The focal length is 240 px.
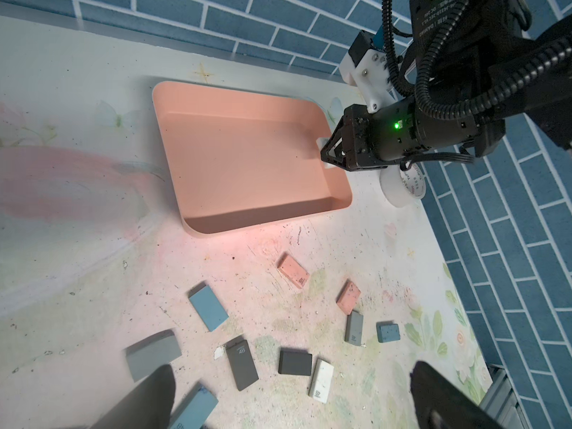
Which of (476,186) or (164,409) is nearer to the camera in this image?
(164,409)

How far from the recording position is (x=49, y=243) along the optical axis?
0.234 metres

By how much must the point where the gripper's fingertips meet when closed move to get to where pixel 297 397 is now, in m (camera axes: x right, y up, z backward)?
(0.013, -0.165, -0.205)

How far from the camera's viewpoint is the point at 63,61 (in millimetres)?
295

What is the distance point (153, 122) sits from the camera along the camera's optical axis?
12.61 inches

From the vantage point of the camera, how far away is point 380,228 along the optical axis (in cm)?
47.9

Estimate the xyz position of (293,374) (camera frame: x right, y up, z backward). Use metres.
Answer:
(0.010, -0.193, -0.298)

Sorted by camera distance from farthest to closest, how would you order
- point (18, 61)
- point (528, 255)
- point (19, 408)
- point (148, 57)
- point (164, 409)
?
point (528, 255) → point (148, 57) → point (18, 61) → point (19, 408) → point (164, 409)

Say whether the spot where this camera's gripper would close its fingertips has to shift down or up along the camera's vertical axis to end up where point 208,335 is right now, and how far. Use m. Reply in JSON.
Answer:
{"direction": "down", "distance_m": 0.074}

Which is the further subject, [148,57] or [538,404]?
[538,404]

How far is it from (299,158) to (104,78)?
278 millimetres

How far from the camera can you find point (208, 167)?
0.336m

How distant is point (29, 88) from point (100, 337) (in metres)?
0.255

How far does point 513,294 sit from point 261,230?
1.946 ft

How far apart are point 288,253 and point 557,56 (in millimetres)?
299

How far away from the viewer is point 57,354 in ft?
0.690

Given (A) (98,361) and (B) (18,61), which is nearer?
(A) (98,361)

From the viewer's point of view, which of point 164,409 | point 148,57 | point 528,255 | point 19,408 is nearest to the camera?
point 164,409

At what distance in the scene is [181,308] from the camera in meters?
0.267

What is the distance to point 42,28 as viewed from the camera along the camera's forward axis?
0.975 feet

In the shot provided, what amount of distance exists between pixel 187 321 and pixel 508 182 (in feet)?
2.152

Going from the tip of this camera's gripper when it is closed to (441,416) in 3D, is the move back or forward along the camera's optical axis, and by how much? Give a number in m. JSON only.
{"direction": "back", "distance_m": 0.024}

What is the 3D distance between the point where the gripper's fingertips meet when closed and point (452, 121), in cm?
21.2

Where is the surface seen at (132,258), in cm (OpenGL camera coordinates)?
(-16.4, -4.5, -26.0)

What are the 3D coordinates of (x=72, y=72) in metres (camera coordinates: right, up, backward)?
(-0.246, 0.153, -0.296)

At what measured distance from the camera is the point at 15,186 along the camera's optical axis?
237 millimetres

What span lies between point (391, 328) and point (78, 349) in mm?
423
